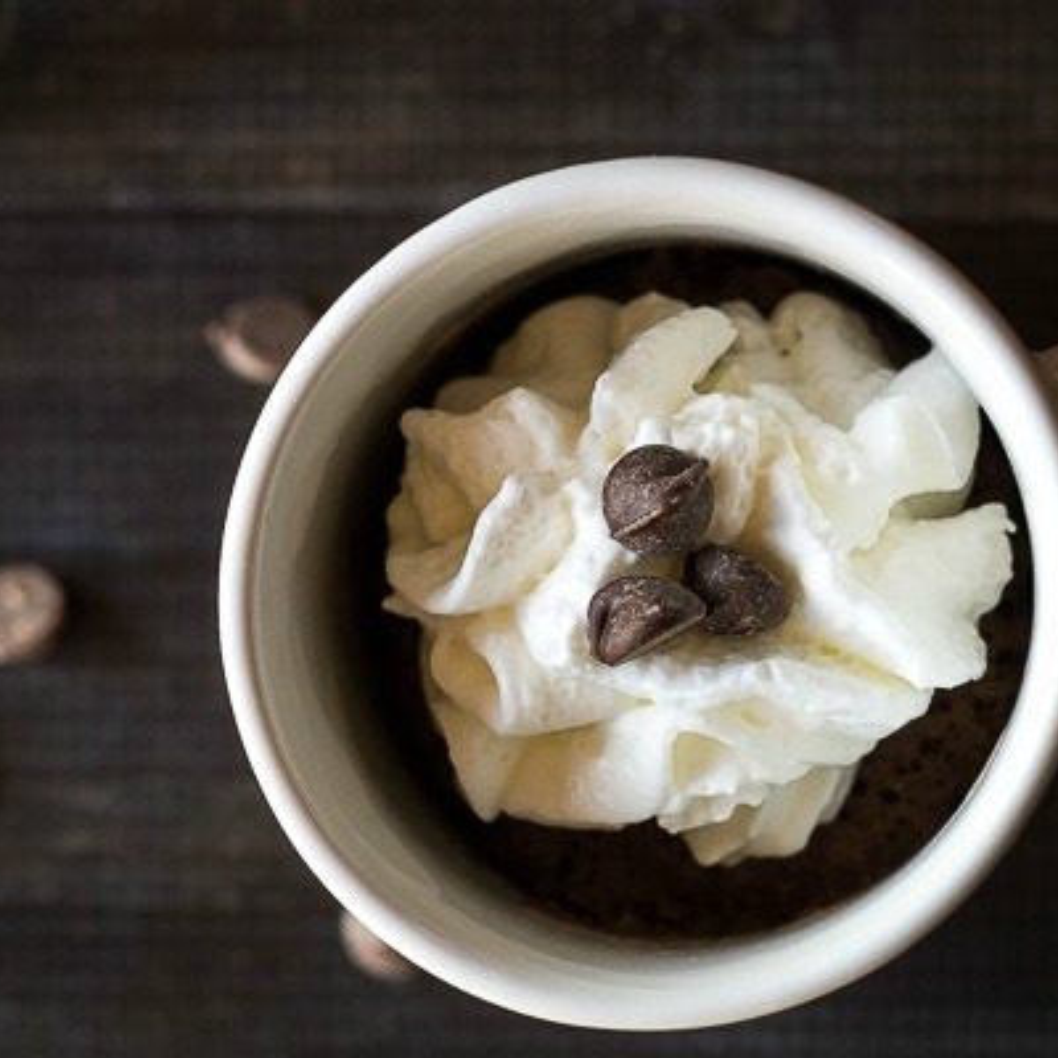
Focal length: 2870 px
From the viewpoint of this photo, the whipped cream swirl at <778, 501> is 11.3 inches away.
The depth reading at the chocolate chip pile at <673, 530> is 10.9 inches.
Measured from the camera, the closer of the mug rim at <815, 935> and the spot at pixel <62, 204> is the mug rim at <815, 935>.
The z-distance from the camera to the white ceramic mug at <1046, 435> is 10.7 inches.
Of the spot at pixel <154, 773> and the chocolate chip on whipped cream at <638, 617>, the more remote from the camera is the spot at pixel <154, 773>.
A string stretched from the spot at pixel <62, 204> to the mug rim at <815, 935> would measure 5.6 inches.
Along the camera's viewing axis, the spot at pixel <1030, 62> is 13.7 inches out.
